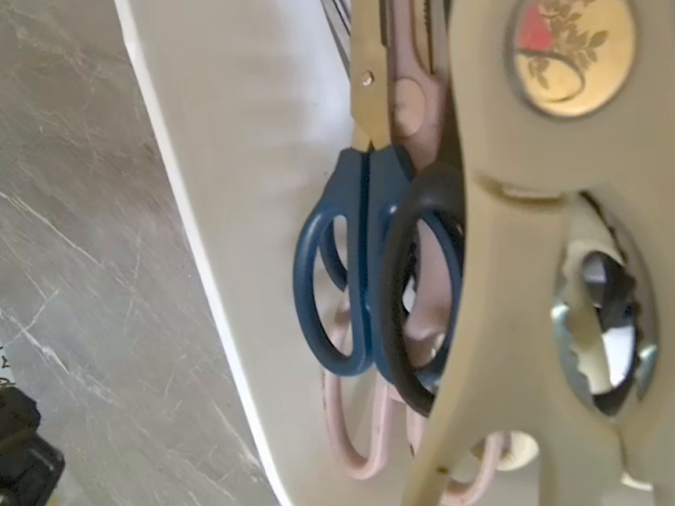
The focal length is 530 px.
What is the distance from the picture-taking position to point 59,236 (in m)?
0.349

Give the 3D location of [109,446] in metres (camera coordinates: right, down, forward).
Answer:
(-0.157, 0.126, 0.391)

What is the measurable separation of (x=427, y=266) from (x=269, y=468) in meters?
0.091

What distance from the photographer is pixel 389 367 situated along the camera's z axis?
6.62 inches

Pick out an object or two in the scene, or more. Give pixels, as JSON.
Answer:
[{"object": "cream scissors", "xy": [567, 164]}]

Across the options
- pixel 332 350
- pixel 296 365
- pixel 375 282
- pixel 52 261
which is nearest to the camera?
pixel 375 282

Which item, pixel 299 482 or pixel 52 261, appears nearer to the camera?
pixel 299 482

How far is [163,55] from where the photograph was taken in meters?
0.173

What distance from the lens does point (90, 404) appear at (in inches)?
15.39

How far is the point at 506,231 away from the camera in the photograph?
69 mm

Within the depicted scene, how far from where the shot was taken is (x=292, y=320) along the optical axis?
215 millimetres

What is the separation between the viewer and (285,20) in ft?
0.699

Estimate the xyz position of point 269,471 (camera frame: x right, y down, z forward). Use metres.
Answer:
(-0.023, 0.072, 0.193)

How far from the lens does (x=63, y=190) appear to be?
0.332 m

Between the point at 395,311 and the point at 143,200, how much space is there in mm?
183

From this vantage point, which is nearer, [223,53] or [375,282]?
[375,282]

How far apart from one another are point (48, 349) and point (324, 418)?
0.280m

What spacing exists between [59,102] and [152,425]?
189 mm
